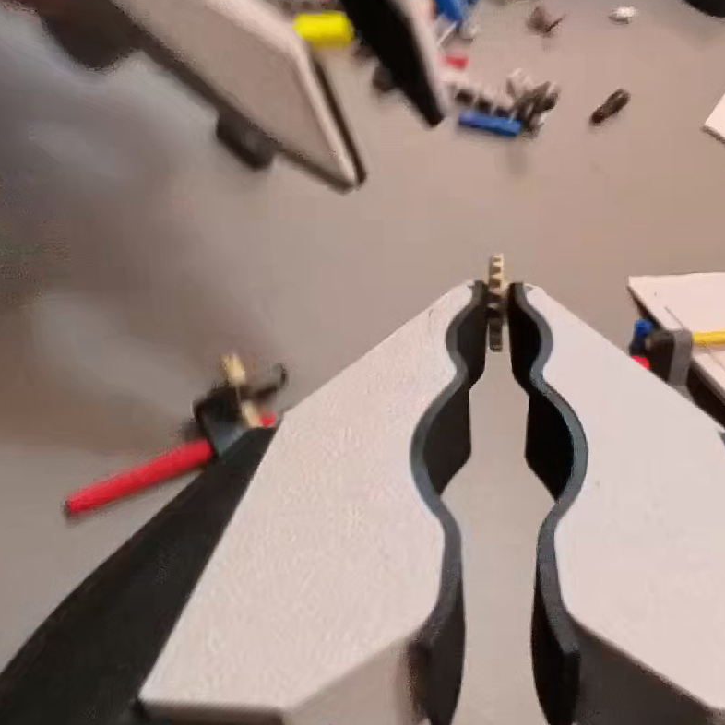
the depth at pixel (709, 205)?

290 millimetres.

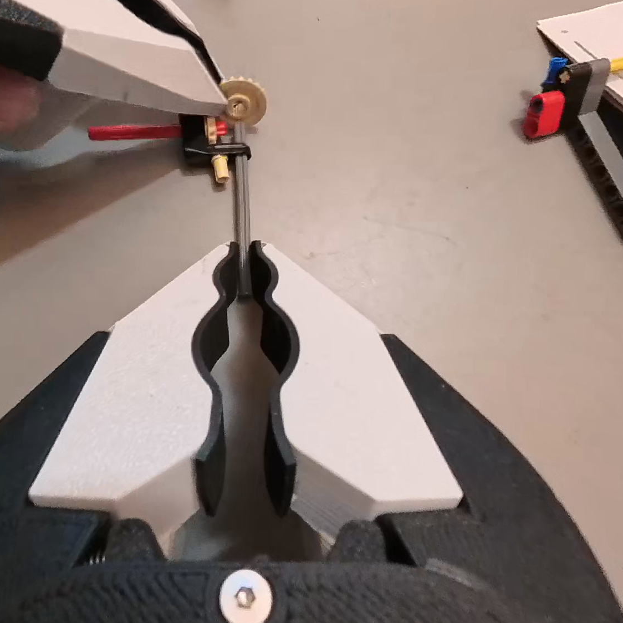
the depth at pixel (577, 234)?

176 millimetres.

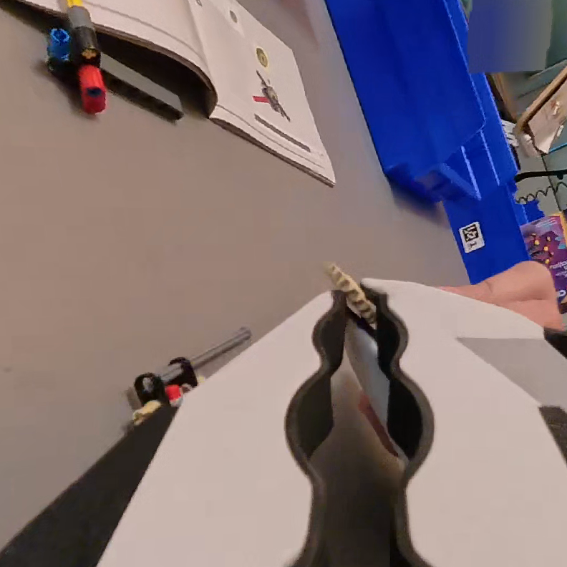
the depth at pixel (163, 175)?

253 millimetres.

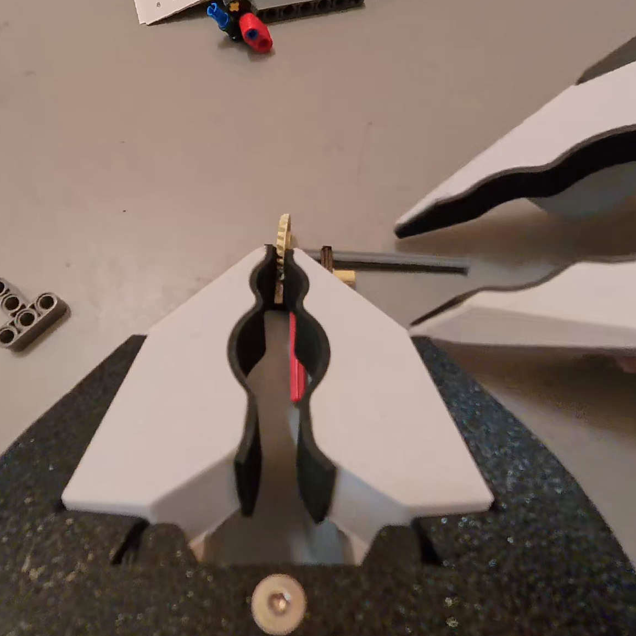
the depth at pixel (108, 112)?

169 millimetres.

